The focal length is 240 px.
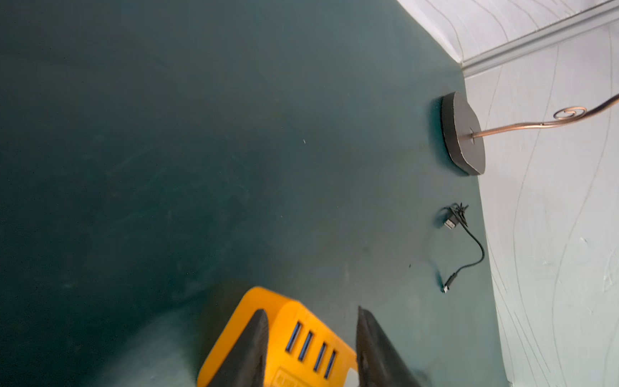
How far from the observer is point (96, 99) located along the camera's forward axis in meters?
0.090

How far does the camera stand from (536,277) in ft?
1.753

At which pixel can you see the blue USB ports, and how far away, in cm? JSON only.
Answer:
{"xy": [306, 346], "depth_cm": 9.5}

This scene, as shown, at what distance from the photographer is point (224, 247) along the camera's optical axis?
0.393 feet

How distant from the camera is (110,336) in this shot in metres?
0.088

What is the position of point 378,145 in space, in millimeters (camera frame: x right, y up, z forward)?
(68, 45, 235)

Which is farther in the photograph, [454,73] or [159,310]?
[454,73]

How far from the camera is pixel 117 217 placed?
0.301 ft

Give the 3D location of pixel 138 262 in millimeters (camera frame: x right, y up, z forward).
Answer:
(-67, -25, 95)

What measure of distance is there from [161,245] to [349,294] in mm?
134

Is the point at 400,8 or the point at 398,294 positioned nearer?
the point at 398,294

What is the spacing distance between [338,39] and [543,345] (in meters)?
0.750

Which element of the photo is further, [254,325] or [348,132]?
[348,132]

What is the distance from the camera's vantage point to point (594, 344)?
0.489m

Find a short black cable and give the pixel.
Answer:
(458,213)

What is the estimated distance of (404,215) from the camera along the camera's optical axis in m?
0.259

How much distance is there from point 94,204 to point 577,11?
2.435ft

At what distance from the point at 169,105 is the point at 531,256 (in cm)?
72.8

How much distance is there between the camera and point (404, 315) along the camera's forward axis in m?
0.243
